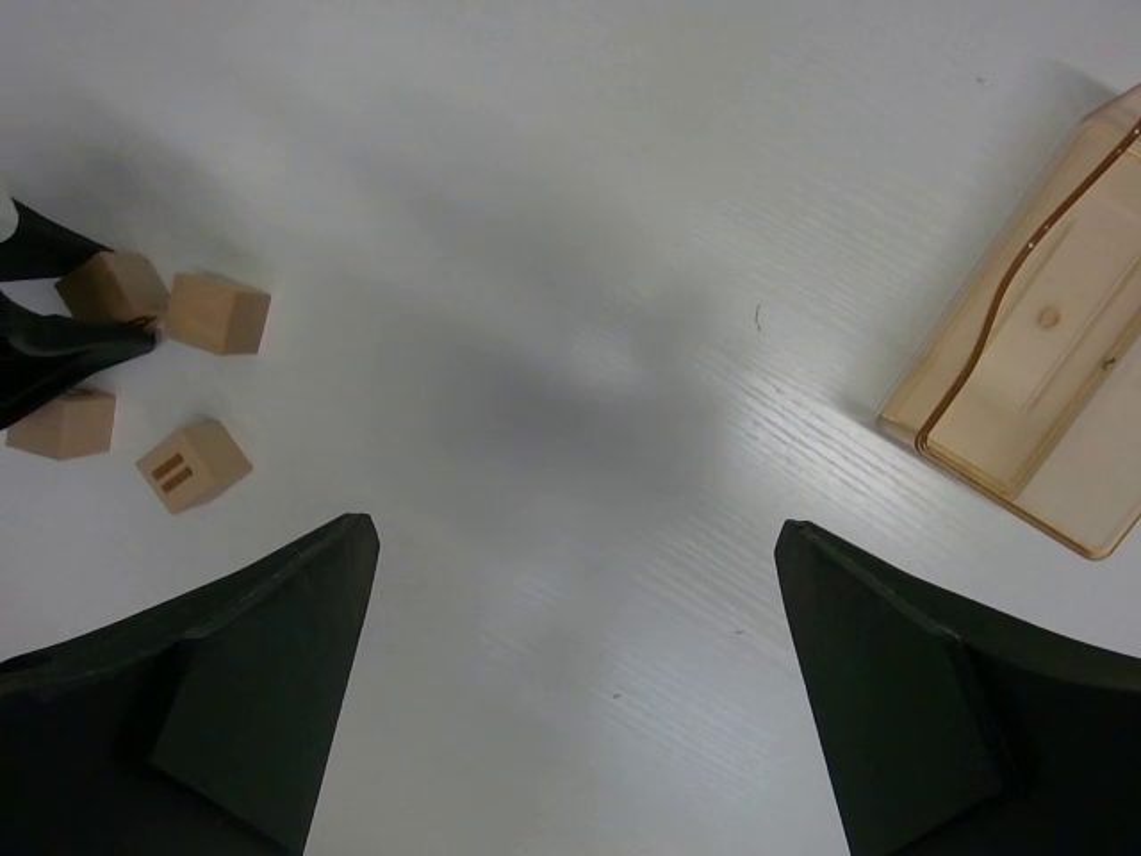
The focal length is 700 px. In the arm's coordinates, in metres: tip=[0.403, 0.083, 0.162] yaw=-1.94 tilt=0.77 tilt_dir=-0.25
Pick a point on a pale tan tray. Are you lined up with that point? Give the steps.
Pale tan tray: pixel (1020, 396)
Where the gripper would land if lowered vertically: (619, 446)
Offset right in the image ≈ 0.174 m
Offset up in the image ≈ 0.023 m
Image right, in the arm's axes = (cos(yaw), sin(yaw)) = (cos(-1.94), sin(-1.94)) = (-0.361, -0.933)
Image up, in the arm's axes = (-sin(yaw), cos(yaw)) = (0.933, -0.361)
Move = offset right × image right + offset up × image up = 0.174 × (-0.361, -0.933) + 0.023 × (0.933, -0.361) = (-0.041, -0.171) m
Target = tip + move = (0.403, 0.083) + (-0.041, -0.171) = (0.362, -0.088) m
Distance to move = √((-0.041)² + (-0.171)²) = 0.176 m
Lined up (within 0.02 m)? 0.176 ≥ 0.02, so no
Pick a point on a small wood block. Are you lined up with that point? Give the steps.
Small wood block: pixel (216, 316)
Where the gripper would land if lowered vertically: (619, 446)
Offset right in the image ≈ -0.175 m
Offset up in the image ≈ 0.061 m
Image right, in the arm's axes = (cos(yaw), sin(yaw)) = (cos(-1.94), sin(-1.94)) = (-0.361, -0.933)
Image up, in the arm's axes = (-sin(yaw), cos(yaw)) = (0.933, -0.361)
Move = offset right × image right + offset up × image up = -0.175 × (-0.361, -0.933) + 0.061 × (0.933, -0.361) = (0.120, 0.141) m
Target = tip + move = (0.403, 0.083) + (0.120, 0.141) = (0.523, 0.224) m
Distance to move = √(0.120² + 0.141²) = 0.185 m
Lined up (within 0.02 m)? 0.185 ≥ 0.02, so no
